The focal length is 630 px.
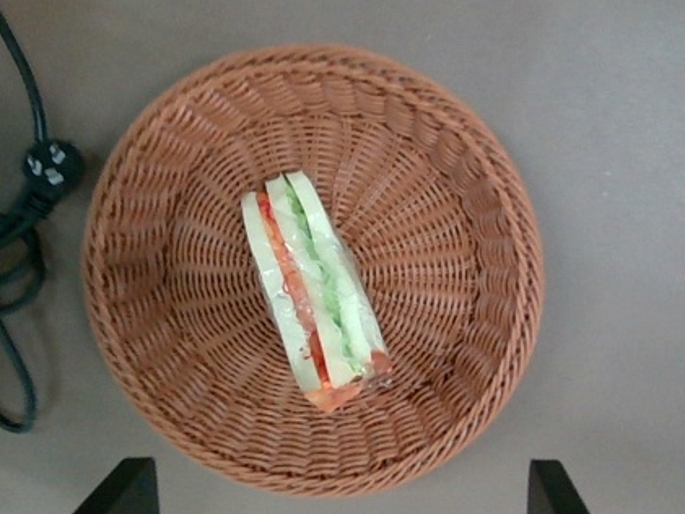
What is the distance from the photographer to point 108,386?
1.616 ft

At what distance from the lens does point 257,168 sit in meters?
0.43

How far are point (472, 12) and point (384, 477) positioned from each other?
0.31 m

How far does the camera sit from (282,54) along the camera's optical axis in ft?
1.22

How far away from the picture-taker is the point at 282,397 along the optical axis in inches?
18.14

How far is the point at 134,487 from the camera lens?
5.37 inches

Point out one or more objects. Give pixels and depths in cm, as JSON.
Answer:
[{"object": "sandwich", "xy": [313, 296], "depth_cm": 35.6}]

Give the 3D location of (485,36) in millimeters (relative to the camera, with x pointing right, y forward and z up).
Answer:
(94, 410, 145)

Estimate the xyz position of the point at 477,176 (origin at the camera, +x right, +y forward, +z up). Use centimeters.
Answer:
(8.4, 38.5, 5.0)

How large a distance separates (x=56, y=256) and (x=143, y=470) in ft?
1.22

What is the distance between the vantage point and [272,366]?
456 mm

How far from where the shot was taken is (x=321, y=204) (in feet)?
1.39

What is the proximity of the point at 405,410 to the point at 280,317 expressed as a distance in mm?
142

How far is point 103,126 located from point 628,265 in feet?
1.25

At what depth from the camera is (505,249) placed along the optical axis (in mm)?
391

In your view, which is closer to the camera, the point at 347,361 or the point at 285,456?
the point at 347,361

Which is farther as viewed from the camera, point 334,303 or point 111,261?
point 111,261

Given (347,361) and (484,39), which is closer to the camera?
(347,361)
